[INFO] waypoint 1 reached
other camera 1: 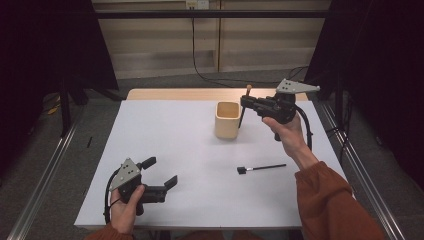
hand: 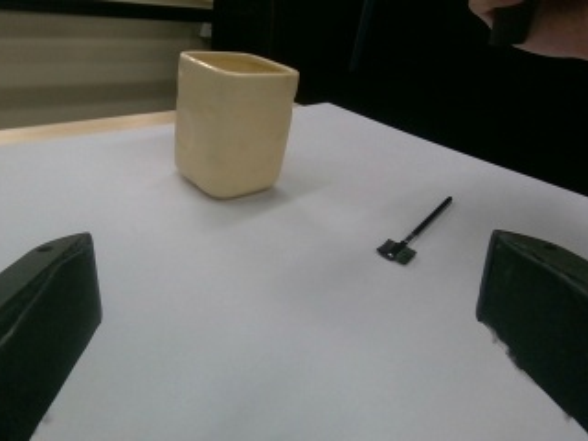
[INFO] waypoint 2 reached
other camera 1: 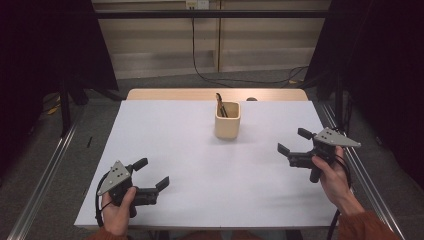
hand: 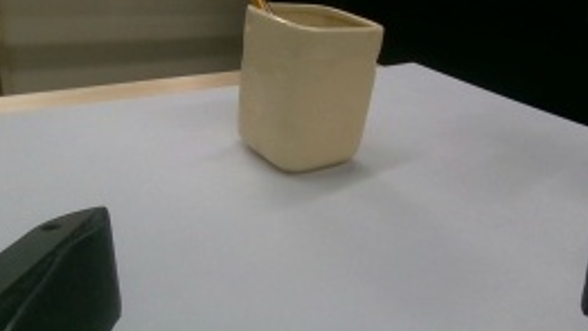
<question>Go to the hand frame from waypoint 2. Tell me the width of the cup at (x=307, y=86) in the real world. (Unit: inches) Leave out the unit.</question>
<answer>3.8</answer>
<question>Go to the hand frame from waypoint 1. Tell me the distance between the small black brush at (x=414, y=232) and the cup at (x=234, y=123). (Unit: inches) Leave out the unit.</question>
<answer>7.1</answer>
